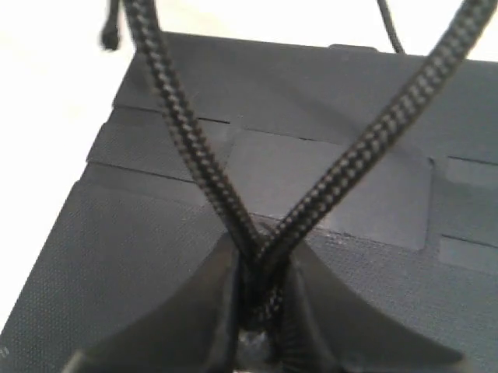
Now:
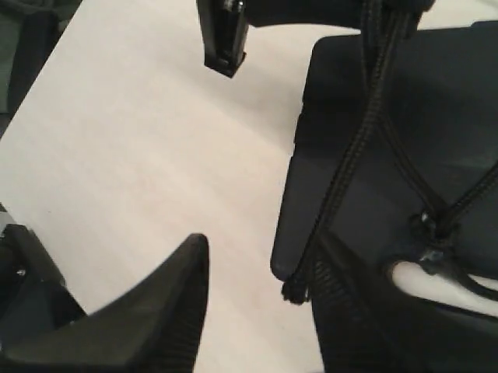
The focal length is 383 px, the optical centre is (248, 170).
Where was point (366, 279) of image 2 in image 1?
on the gripper
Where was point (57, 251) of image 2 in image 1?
out of view
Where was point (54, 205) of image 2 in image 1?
out of view
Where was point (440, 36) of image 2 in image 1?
[294, 55]
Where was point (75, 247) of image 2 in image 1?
out of view
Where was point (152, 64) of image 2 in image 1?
out of view
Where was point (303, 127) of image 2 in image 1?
[104, 140]
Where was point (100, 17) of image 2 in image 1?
out of view
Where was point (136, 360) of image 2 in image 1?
on the gripper
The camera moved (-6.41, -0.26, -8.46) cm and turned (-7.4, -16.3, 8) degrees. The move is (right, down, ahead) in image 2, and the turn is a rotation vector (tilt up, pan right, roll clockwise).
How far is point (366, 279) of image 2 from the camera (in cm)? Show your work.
Match in image 1: it moves with the camera, so can't triangulate
Depth ~ 8.7 cm
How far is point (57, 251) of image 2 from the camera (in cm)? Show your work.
Match in image 1: out of view, so can't triangulate
Depth ~ 48.8 cm
